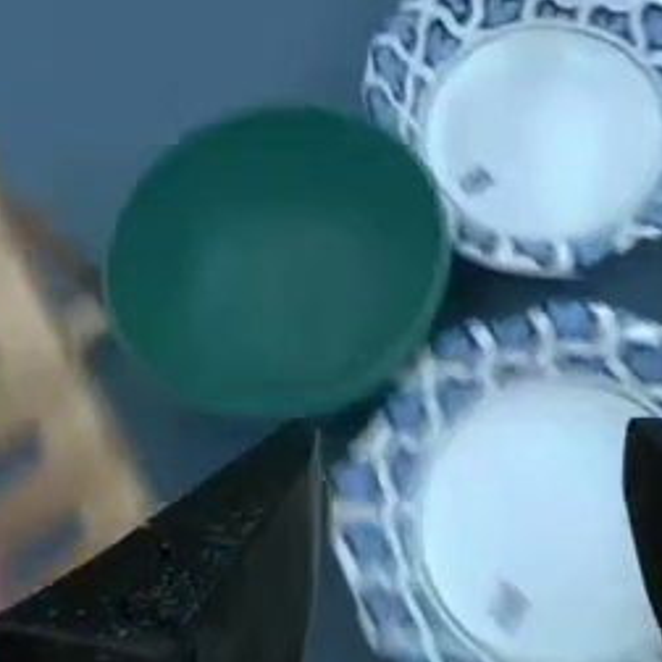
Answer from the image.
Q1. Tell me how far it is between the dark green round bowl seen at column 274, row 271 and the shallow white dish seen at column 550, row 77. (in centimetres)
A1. 19.0 centimetres

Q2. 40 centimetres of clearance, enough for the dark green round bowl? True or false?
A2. true

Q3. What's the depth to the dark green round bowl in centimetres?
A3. 41.3 centimetres

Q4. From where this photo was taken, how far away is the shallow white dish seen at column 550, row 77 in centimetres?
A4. 46.9 centimetres

